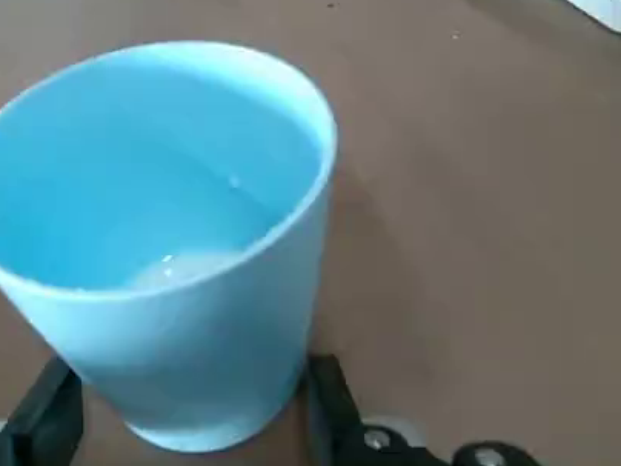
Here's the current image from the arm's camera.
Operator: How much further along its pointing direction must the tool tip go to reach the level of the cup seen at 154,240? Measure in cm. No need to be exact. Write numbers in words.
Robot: two centimetres
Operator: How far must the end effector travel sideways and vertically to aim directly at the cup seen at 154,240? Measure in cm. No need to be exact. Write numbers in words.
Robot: left: one centimetre and up: three centimetres
